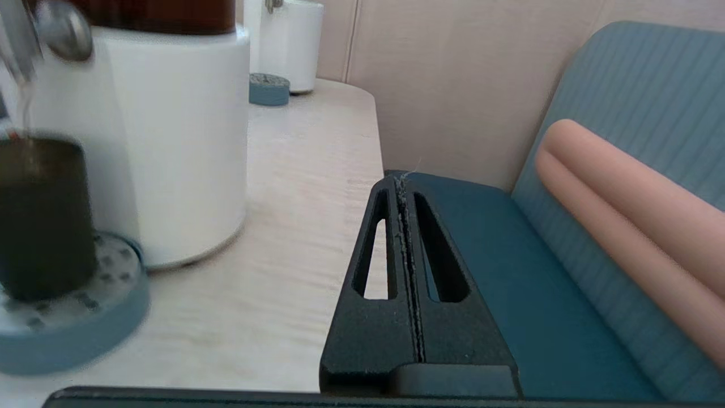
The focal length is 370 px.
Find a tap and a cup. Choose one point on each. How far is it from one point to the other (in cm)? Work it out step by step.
Tap: at (59, 29), depth ≈ 25.6 cm
Cup: at (46, 224), depth ≈ 25.2 cm
Difference across the image ≈ 13.8 cm
Depth difference = 25.6 - 25.2 = 0.4 cm
Distance = sqrt(difference across the image^2 + depth difference^2) = sqrt(13.8^2 + 0.4^2) = 13.8 cm
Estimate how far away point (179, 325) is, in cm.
33.9
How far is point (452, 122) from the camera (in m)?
1.391
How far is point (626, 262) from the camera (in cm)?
83.6
